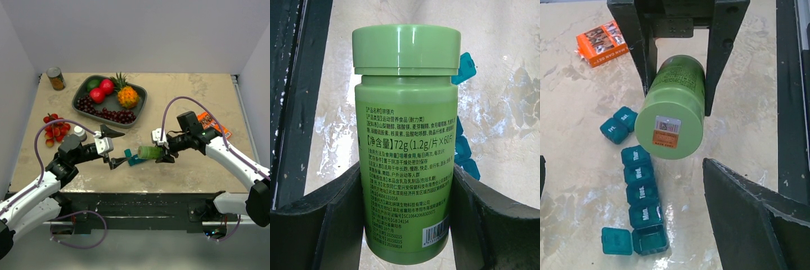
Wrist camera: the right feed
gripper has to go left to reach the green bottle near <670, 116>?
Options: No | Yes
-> No
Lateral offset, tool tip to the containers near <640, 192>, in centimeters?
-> Right: 1.2 centimeters
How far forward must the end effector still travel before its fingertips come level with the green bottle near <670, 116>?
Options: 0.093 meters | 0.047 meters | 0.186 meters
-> 0.047 meters
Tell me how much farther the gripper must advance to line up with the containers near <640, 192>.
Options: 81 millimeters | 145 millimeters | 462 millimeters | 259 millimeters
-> 81 millimeters
